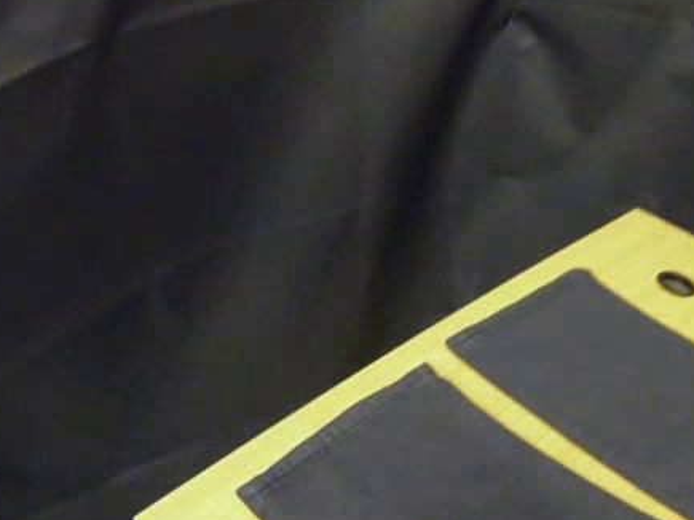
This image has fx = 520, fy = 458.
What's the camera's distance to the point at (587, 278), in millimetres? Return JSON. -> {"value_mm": 585}
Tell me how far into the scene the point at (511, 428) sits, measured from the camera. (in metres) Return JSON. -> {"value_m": 0.399}
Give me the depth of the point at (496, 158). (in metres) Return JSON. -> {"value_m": 0.969}
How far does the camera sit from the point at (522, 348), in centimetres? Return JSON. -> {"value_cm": 48.4}
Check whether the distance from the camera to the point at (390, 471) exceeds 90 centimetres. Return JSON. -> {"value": false}
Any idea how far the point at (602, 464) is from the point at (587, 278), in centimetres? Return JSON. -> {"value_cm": 30.8}
